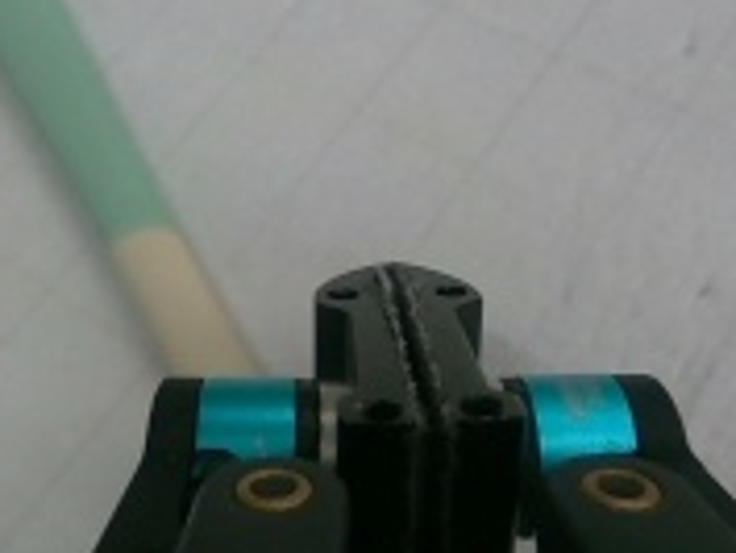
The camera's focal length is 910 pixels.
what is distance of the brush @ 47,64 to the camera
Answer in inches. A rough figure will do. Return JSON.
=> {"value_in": 6}
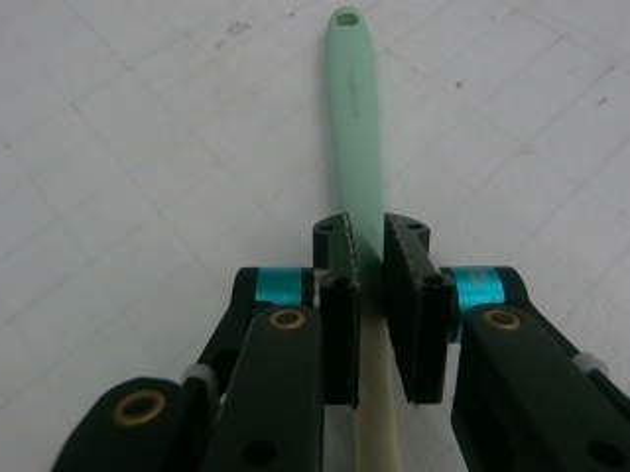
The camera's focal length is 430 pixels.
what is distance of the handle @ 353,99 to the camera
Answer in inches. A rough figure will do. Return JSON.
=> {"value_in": 5}
